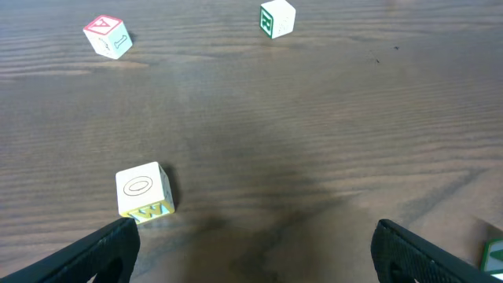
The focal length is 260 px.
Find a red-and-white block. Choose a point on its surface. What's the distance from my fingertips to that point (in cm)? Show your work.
Where the fingertips would meet: at (250, 232), depth ≈ 9.5 cm
Red-and-white block: at (105, 31), depth ≈ 26.1 cm
Forward = object depth - fingertip depth = 26.1 - 9.5 = 16.6 cm
Right of the fingertips ≈ -15.2 cm
Down from the fingertips ≈ -14.8 cm
Distance = √(forward² + right² + down²) = √(16.6² + (-15.2)² + (-14.8)²) = 26.9 cm
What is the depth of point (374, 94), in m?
0.26
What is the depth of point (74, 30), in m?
0.31
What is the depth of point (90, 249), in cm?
6.9
